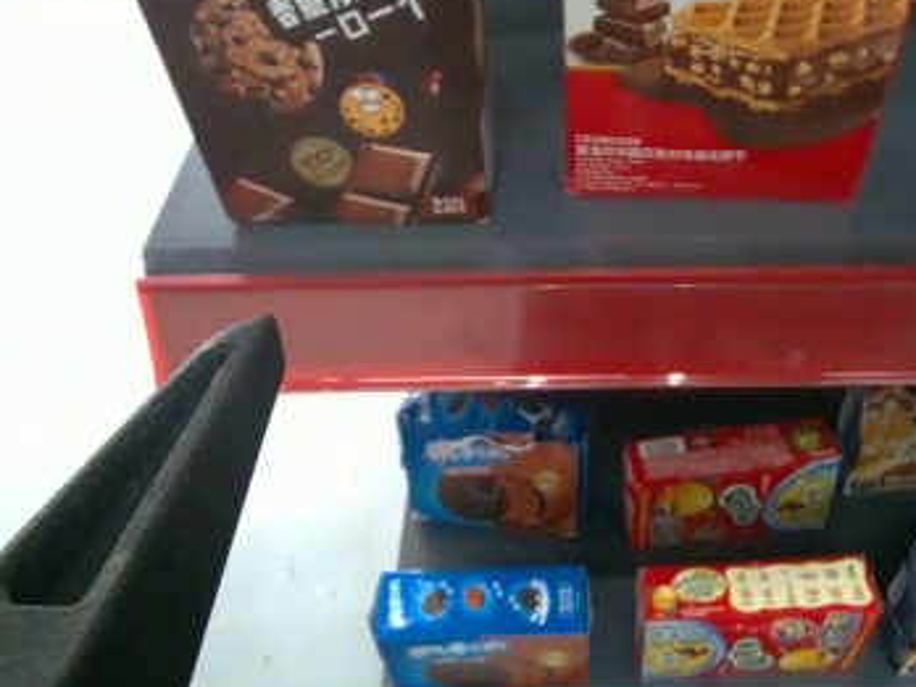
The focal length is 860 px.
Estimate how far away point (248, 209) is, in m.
0.277
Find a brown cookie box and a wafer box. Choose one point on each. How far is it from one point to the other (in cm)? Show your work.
Brown cookie box: pixel (311, 14), depth ≈ 22.6 cm
Wafer box: pixel (738, 14), depth ≈ 23.3 cm
Offset across the image ≈ 11.4 cm
Depth offset = 23.3 - 22.6 = 0.7 cm
Total distance = √(offset across the image² + depth offset²) = √(11.4² + 0.7²) = 11.4 cm
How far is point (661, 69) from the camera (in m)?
0.247
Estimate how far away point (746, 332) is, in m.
0.279
